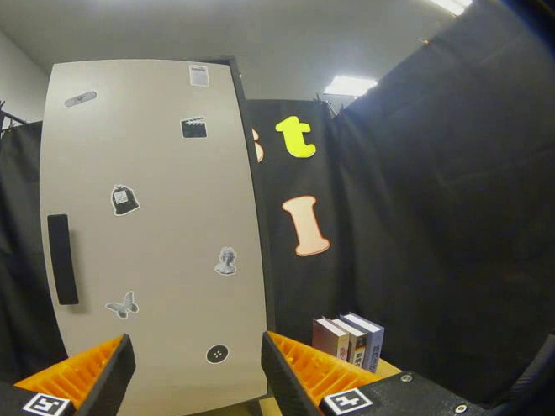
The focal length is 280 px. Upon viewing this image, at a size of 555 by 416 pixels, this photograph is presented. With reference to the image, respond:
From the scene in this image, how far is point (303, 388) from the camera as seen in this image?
8.3 cm

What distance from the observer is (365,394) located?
6.8 centimetres

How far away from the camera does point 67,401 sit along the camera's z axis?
4.6cm

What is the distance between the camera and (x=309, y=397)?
7.7cm
